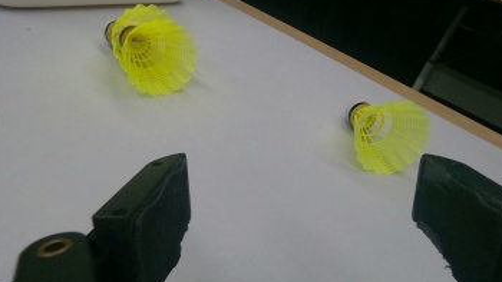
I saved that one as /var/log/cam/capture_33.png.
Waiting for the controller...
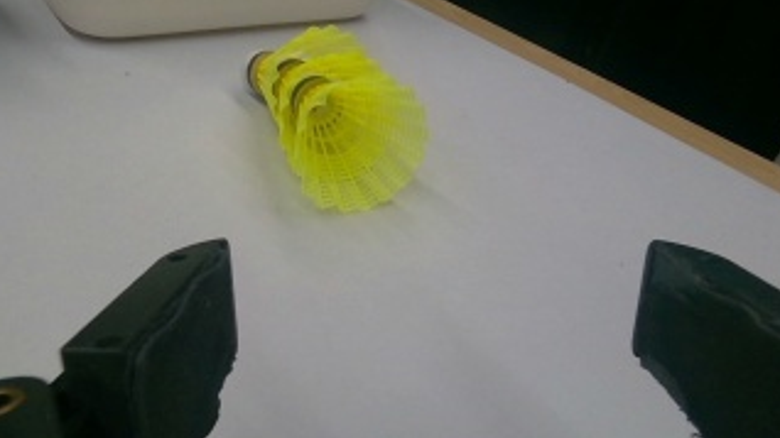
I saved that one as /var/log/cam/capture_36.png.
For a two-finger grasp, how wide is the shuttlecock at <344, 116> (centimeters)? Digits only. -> 6.3
